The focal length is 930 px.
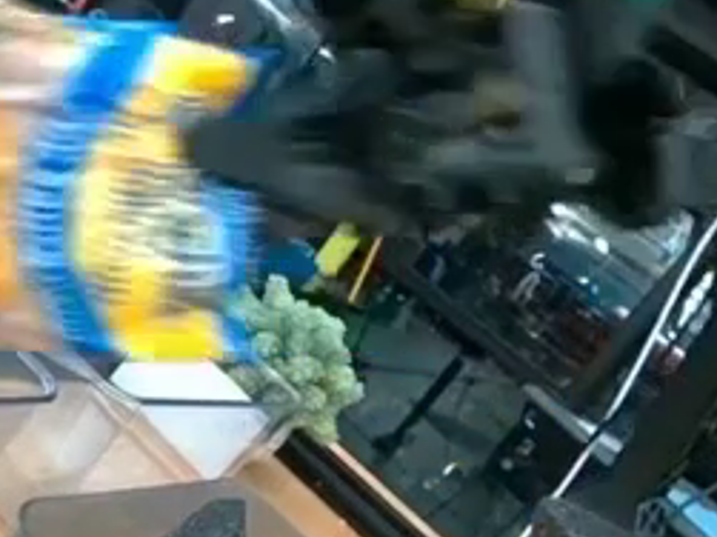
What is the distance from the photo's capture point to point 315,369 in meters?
0.695

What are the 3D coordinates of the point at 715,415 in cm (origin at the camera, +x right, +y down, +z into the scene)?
(25.3, 10.6, 66.4)

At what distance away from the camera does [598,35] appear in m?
0.399

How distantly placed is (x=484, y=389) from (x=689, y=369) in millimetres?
3017

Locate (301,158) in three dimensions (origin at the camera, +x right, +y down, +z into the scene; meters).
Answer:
(-0.022, -0.040, 0.346)

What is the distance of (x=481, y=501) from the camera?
3581mm

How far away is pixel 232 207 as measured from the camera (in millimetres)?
334

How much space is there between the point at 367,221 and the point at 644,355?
3.364 feet

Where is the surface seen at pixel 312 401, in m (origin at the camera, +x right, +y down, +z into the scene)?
(-0.036, 0.102, 0.695)

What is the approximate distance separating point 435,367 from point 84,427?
131.99 inches

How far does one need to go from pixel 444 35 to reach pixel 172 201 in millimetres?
127

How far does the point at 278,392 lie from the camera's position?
2.176ft

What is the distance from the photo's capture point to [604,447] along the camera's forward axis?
1258 millimetres

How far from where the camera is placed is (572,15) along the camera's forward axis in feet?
1.312

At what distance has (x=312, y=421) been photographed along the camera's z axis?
2.339 feet

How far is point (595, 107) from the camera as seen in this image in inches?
16.46

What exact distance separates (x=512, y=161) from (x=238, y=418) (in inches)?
11.07
